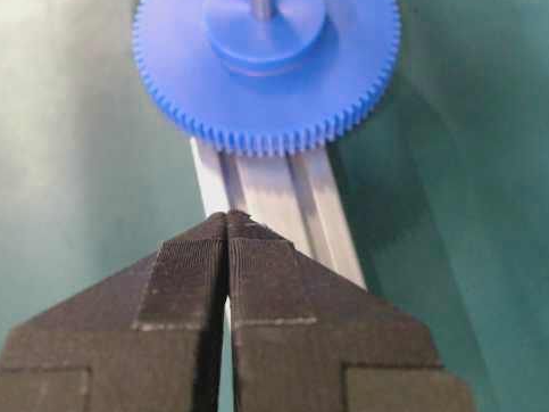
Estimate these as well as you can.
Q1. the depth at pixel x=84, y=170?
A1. Around 14.4 inches

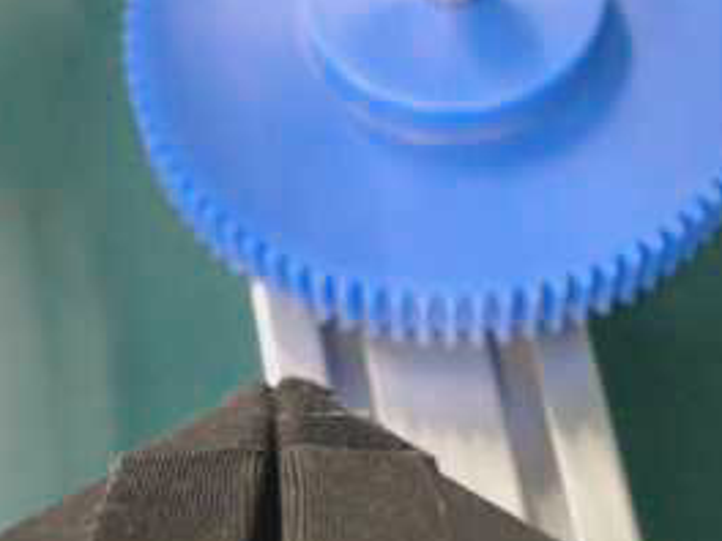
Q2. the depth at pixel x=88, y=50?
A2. Around 15.4 inches

